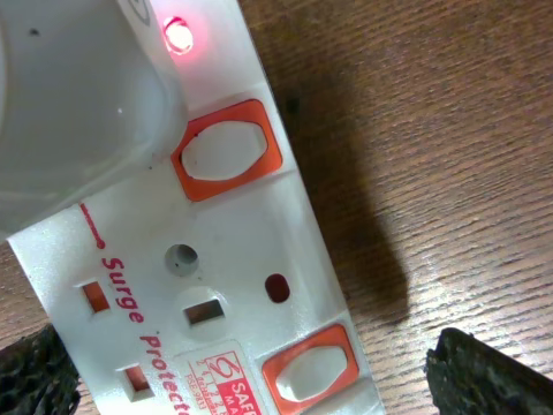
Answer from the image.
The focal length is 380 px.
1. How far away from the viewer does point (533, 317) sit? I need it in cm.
approx. 11.1cm
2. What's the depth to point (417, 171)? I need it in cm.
approx. 10.1cm
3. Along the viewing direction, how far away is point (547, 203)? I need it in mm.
approx. 103mm
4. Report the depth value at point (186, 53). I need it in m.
approx. 0.076m
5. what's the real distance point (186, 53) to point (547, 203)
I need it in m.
approx. 0.100m
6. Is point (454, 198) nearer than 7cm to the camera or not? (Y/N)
N
